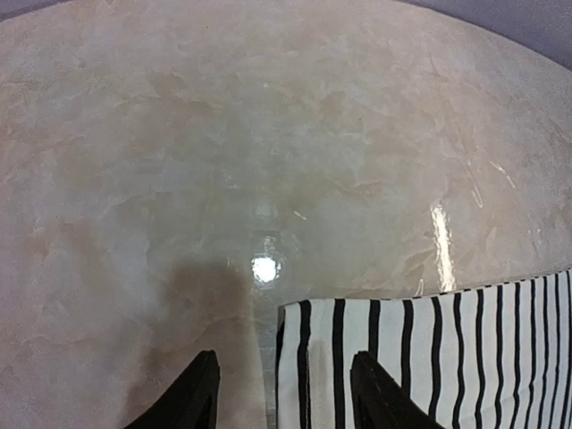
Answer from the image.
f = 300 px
Is the surface at 189,150 further back in the scene than the surface at 300,382? Reply YES or NO. YES
Give me the range from the camera to the surface at 320,380. (in cm) A rough figure will do. 13 centimeters
What's the distance from my viewpoint to the surface at 275,351 (cm)? A rough figure will do. 13 centimeters
Looking at this photo, what's the depth of the surface at 405,178 (cm)? A rough figure will do. 16 centimeters
What's the range from the camera to the surface at 96,108 (cm)? A rough figure will do. 15 centimeters
camera to the surface at 162,145 distance pls
(in cm) A rough figure will do. 15 centimeters
